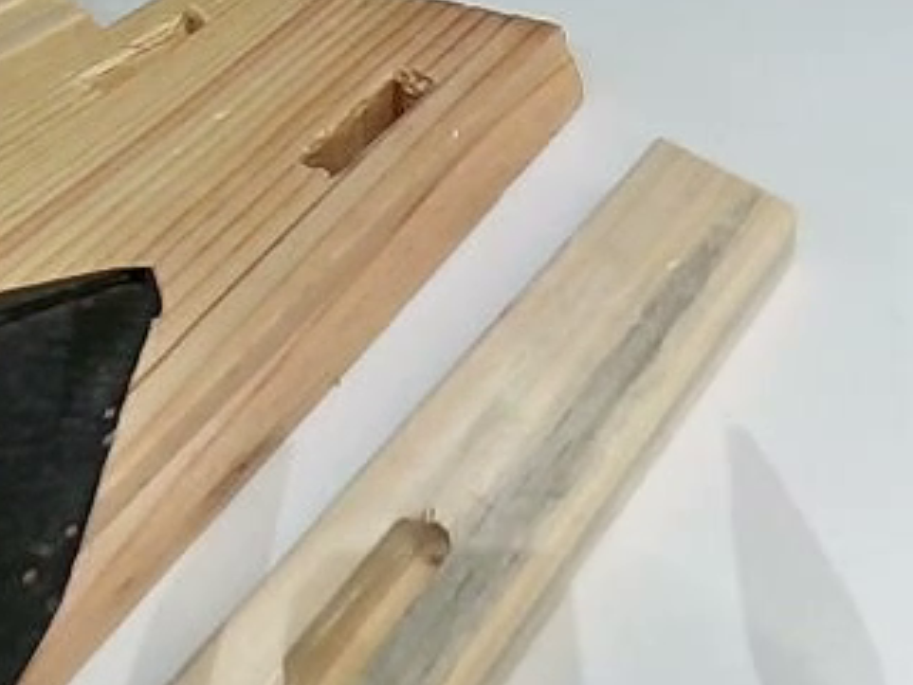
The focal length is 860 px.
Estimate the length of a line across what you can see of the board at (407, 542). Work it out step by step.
True span: about 3.6 cm
Endpoints: (348, 489), (517, 641)
Apparent span = sqrt((517 - 348)^2 + (641 - 489)^2) = 227 px
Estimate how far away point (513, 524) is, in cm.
13.1
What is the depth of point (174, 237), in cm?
18.0
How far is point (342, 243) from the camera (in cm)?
16.9
